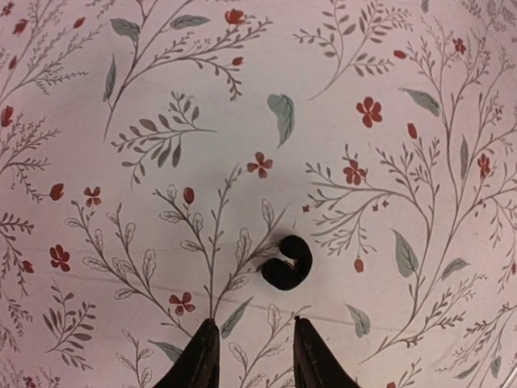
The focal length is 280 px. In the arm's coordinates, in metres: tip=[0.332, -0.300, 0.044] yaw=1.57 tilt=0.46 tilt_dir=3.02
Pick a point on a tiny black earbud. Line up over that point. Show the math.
Tiny black earbud: at (283, 275)
Going straight down, the gripper lands at: (252, 291)
Error right in the image ≈ 0.015 m
Error up in the image ≈ 0.010 m
Image right, in the arm's axes = (cos(yaw), sin(yaw)) = (cos(1.57), sin(1.57)) = (0.001, 1.000)
Image up, in the arm's axes = (-sin(yaw), cos(yaw)) = (-1.000, 0.001)
Move = error right * image right + error up * image up = 0.015 * (0.001, 1.000) + 0.010 * (-1.000, 0.001) = (-0.010, 0.015) m
New position = tip + move = (0.332, -0.300) + (-0.010, 0.015) = (0.322, -0.285) m
Length of the move = sqrt((-0.010)^2 + 0.015^2) = 0.018 m
Lined up already (within 0.02 m)? 0.018 < 0.02, so yes
